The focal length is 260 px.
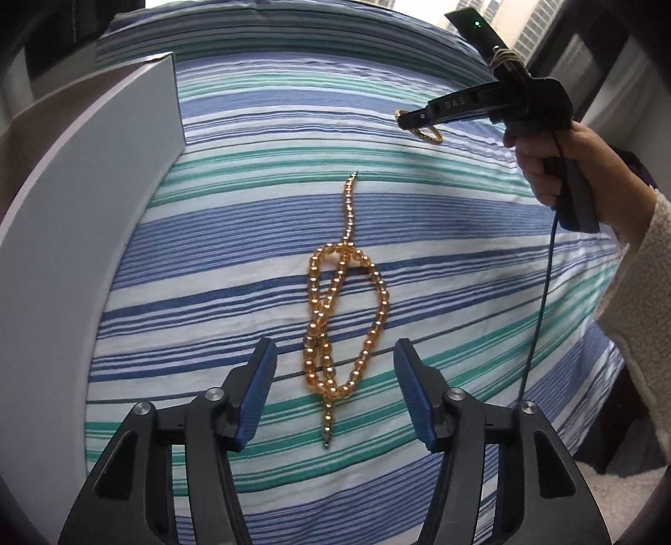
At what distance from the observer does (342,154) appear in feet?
0.75

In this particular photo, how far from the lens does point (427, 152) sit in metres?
0.27

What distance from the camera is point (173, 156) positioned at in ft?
0.58

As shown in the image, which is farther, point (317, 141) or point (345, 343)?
point (317, 141)

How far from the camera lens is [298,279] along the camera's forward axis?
0.16 metres

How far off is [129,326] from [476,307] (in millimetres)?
251

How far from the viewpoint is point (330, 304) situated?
158mm

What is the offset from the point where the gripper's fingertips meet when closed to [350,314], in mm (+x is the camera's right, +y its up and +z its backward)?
(11, 12, -30)

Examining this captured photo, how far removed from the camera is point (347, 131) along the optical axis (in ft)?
0.81

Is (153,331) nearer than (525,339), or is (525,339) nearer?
(153,331)

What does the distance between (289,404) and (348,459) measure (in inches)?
1.88

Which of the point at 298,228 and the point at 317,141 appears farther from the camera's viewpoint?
the point at 317,141

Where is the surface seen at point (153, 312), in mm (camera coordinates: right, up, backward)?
(-112, -22, -132)

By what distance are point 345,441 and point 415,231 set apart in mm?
164

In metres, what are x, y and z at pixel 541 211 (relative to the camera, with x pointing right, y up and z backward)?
(0.317, 0.101, -0.290)

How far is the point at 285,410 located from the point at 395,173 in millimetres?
221

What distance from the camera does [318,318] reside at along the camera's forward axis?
0.15m

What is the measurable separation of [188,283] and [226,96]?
0.26 m

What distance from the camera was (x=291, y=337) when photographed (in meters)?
0.15

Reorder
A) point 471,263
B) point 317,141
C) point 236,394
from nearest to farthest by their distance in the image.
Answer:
point 236,394
point 471,263
point 317,141

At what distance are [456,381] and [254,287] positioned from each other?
0.490 ft

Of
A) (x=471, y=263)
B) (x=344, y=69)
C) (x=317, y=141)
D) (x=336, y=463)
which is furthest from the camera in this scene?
(x=344, y=69)

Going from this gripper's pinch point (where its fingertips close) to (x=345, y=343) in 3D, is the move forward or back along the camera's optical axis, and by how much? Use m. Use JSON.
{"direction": "forward", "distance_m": 0.021}

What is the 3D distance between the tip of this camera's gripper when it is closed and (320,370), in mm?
23

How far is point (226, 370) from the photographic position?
0.426ft

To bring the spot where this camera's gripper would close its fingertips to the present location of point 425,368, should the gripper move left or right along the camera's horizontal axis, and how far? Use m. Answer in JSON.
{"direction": "right", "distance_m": 0.035}

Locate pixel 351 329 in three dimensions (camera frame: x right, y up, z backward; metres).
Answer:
(0.011, -0.032, -0.157)
